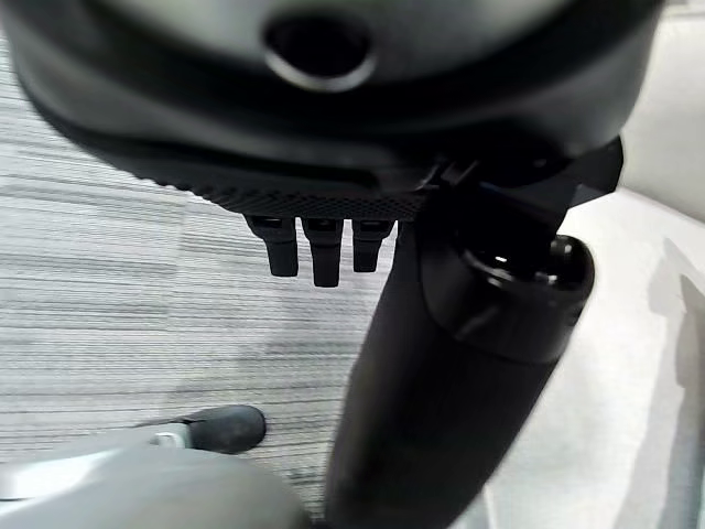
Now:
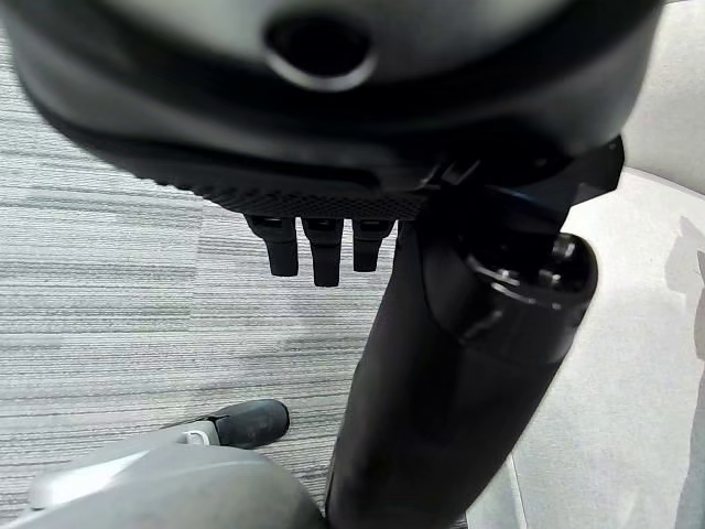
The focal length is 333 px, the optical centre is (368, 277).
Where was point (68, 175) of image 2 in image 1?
[47, 164]
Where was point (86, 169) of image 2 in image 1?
[66, 158]
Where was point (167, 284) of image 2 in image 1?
[146, 282]
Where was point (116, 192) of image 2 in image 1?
[96, 184]
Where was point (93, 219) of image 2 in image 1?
[71, 211]
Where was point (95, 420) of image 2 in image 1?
[65, 420]
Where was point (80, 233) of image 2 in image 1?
[57, 224]
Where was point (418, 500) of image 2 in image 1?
on the gripper
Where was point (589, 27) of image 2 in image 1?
on the gripper
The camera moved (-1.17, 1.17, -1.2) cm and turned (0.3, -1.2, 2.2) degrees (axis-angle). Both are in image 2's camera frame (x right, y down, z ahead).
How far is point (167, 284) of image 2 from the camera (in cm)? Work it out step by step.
In image 1: (146, 282)
Lens distortion: small
Corrected for the turn = (146, 282) rotated by (-0.3, 1.2, -2.2) degrees = (156, 292)
Parallax in x = 156 - 167 = -11 px
Pixels from centre = 156 - 368 = -212 px
Depth = (focal length * move right - pixels from centre * move ahead) / parallax = (333 * (-1.17) - (-212) * (-1.2)) / (-11) = (-389.61 - 254.4) / (-11) = -644.01 / (-11) = 58.5 cm
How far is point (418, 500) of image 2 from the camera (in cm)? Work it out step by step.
In image 1: it moves with the camera, so can't triangulate
Depth ~ 10.1 cm
